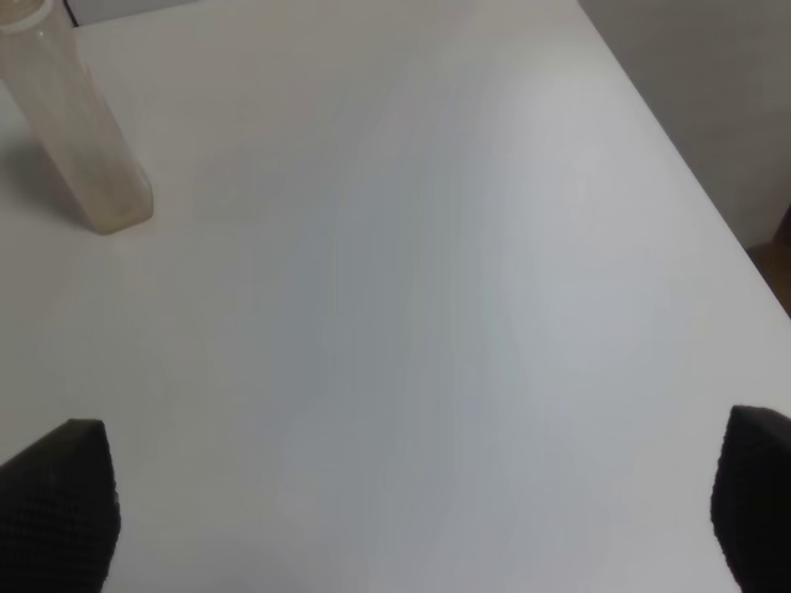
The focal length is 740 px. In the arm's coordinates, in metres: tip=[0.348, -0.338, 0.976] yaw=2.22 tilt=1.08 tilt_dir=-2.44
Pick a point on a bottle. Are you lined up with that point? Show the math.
Bottle: at (80, 137)
Spot straight below the gripper: below the image
Offset right in the image: about -0.200 m
Offset up in the image: about 0.296 m
Image right, in the arm's axes = (cos(yaw), sin(yaw)) = (cos(2.22), sin(2.22)) = (-0.605, 0.797)
Image up, in the arm's axes = (-sin(yaw), cos(yaw)) = (-0.797, -0.605)
Move = offset right * image right + offset up * image up = -0.200 * (-0.605, 0.797) + 0.296 * (-0.797, -0.605) = (-0.115, -0.338) m
Goal = tip + move = (0.348, -0.338) + (-0.115, -0.338) = (0.233, -0.676) m
Distance to move = sqrt((-0.115)^2 + (-0.338)^2) = 0.357 m
Lined up (within 0.02 m)? 0.357 >= 0.02, so no
